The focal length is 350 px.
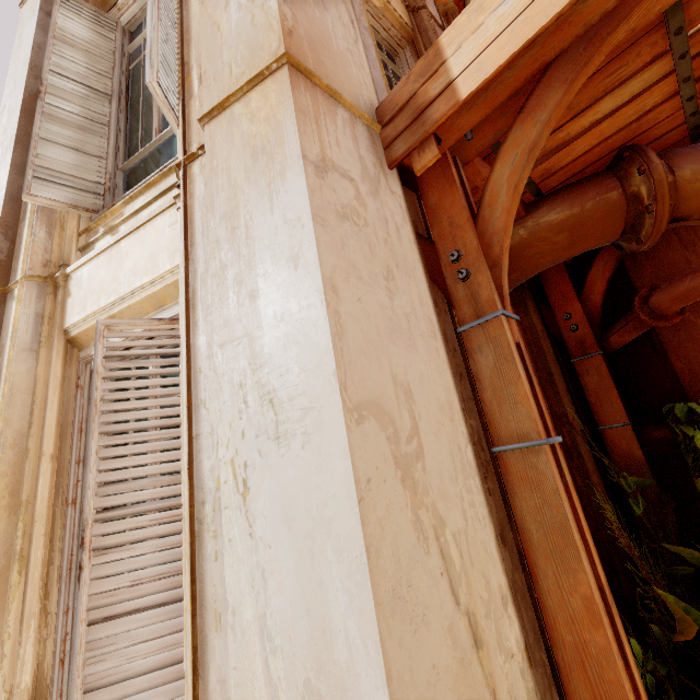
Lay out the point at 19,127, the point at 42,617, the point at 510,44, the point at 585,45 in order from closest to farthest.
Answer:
the point at 510,44 < the point at 585,45 < the point at 42,617 < the point at 19,127

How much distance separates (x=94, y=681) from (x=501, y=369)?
2.14 metres

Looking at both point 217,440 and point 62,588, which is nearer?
point 217,440

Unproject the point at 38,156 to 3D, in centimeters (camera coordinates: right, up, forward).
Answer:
(-246, 153, 277)

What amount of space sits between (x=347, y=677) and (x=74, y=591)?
2074 mm

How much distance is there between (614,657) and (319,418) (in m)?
1.31

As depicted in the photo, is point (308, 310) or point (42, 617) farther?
point (42, 617)

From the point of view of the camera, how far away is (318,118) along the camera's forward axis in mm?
1520

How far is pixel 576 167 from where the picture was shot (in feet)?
8.29

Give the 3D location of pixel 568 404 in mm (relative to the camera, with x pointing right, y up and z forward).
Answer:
(1842, -457, 2955)

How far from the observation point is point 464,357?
74.3 inches

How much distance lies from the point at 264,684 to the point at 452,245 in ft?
6.10

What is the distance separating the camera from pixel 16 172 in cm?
297

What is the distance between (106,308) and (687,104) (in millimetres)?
3861

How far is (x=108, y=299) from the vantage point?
2264mm

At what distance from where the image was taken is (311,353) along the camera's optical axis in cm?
112

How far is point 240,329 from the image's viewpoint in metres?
1.29

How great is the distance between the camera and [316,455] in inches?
40.6

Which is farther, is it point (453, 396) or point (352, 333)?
point (453, 396)

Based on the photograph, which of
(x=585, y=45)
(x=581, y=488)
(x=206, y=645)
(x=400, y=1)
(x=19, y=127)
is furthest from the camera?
(x=400, y=1)

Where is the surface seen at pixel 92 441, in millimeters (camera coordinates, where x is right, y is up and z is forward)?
(-1243, -441, 1689)

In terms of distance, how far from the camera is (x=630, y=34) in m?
1.54

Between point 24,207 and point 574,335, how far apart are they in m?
4.72
